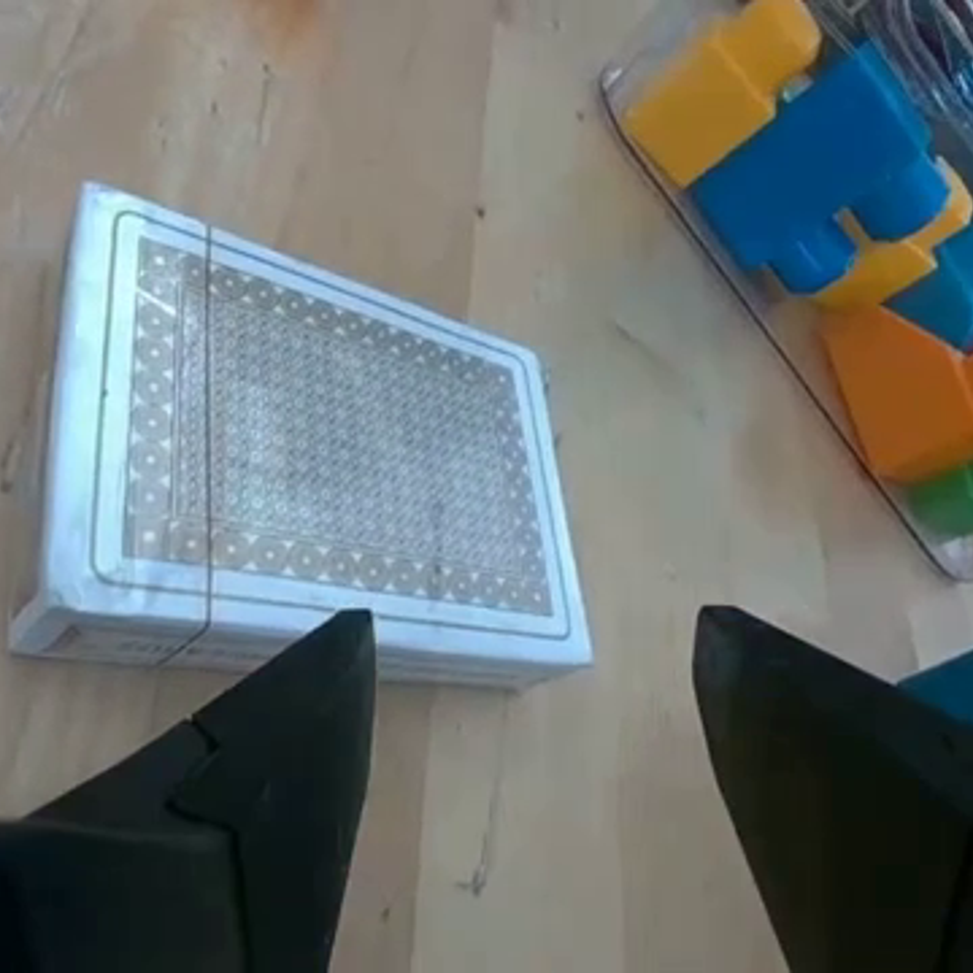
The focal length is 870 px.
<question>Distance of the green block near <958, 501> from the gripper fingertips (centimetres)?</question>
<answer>Around 26.3 cm, I'd say.</answer>
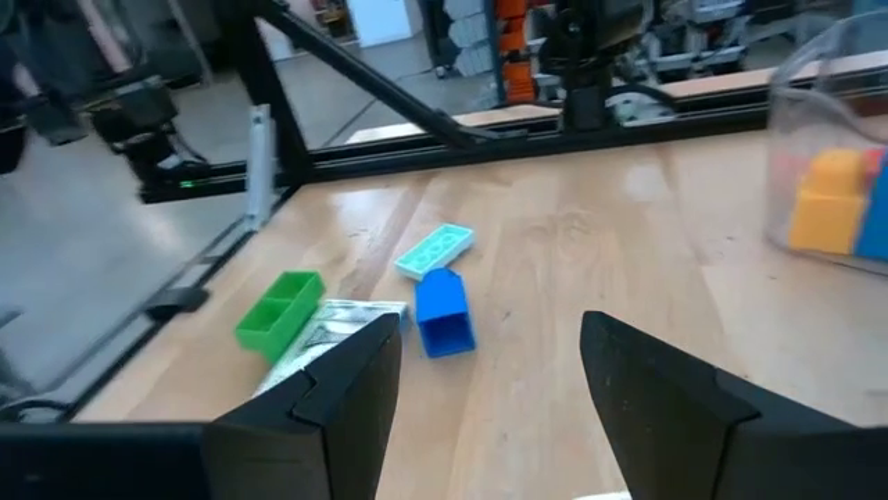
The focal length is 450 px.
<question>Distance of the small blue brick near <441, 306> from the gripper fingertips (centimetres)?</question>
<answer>Around 16.2 cm, I'd say.</answer>
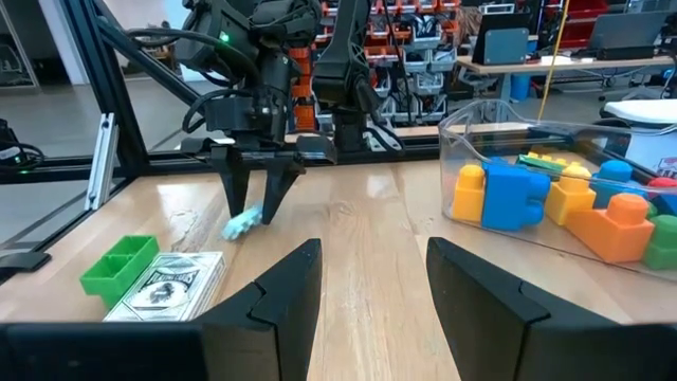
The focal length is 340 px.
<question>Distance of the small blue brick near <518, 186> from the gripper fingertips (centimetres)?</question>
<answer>Around 28.4 cm, I'd say.</answer>
